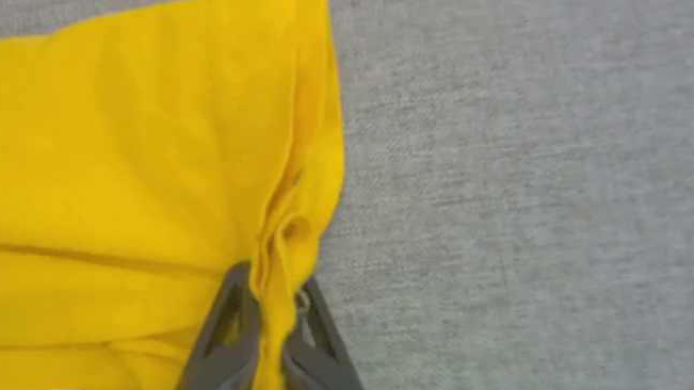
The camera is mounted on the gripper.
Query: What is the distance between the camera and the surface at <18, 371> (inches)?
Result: 3.5 inches
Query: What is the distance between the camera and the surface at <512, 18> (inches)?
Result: 4.8 inches
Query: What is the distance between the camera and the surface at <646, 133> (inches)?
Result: 4.7 inches
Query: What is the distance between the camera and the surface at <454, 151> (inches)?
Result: 4.4 inches
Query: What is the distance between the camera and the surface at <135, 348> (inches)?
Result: 3.6 inches
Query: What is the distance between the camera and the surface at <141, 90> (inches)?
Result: 3.9 inches
